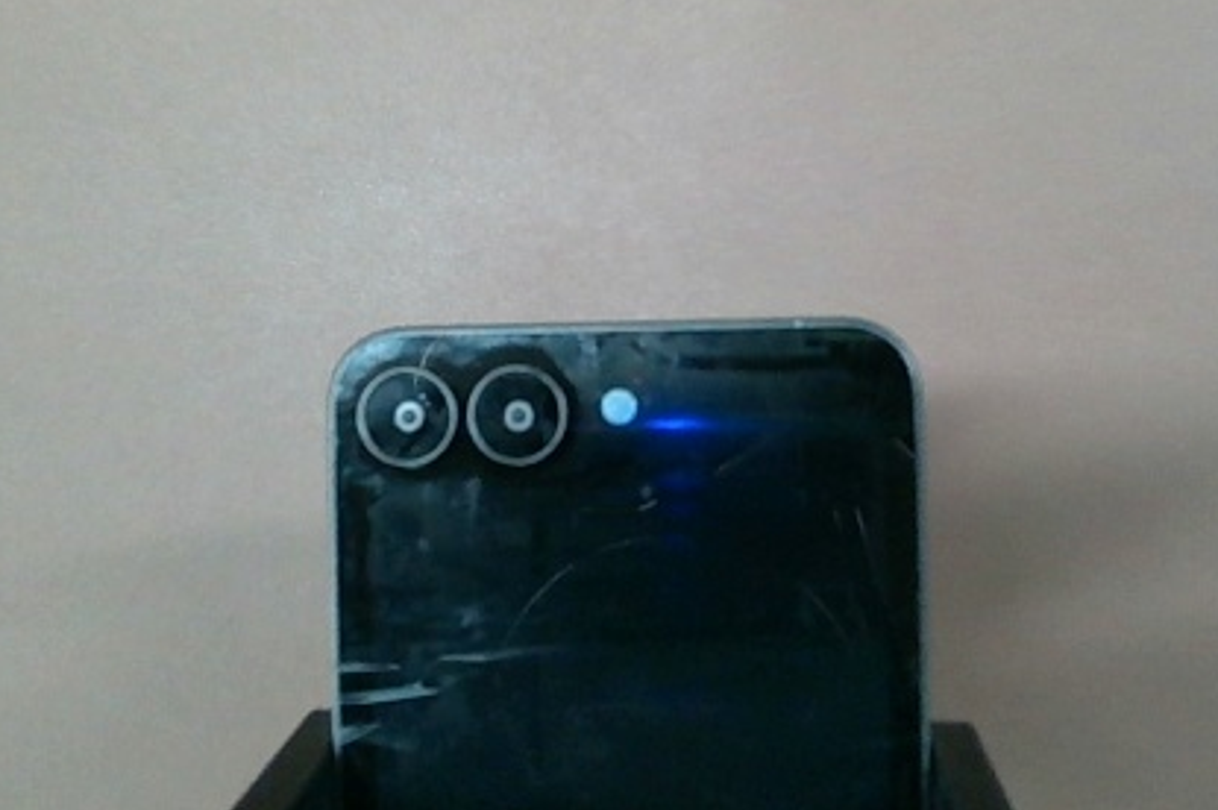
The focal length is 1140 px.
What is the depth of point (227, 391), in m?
0.283
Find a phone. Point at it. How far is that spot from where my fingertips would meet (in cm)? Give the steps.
Where the fingertips would meet: at (651, 764), depth ≈ 16.4 cm
Phone: at (632, 714), depth ≈ 13.6 cm
Forward = object depth - fingertip depth = 13.6 - 16.4 = -2.8 cm
Right of the fingertips ≈ 0.0 cm
Down from the fingertips ≈ -1.6 cm
Total distance = √(forward² + right² + down²) = √((-2.8)² + 0.0² + (-1.6)²) = 3.2 cm
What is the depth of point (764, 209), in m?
0.278
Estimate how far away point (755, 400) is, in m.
0.137
